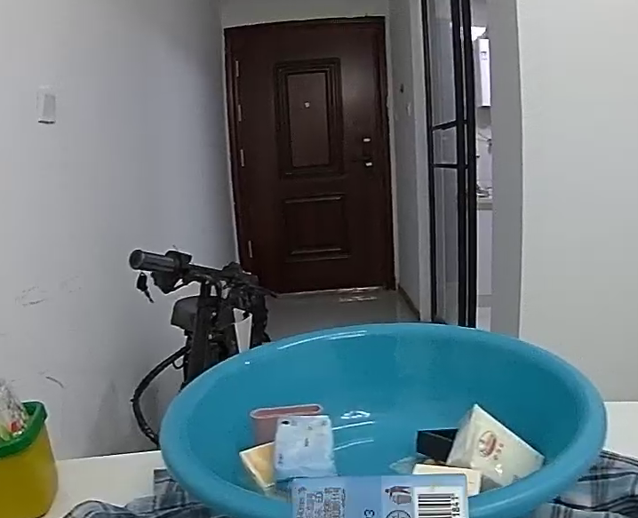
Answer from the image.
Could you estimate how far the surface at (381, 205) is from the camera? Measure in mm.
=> 4192 millimetres.
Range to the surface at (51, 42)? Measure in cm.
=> 124.9 centimetres.
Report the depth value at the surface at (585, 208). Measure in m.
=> 1.540 metres.
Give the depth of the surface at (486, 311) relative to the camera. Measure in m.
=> 2.659 metres.
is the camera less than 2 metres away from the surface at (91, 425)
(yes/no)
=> Yes.
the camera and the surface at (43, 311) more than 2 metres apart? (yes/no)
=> No.
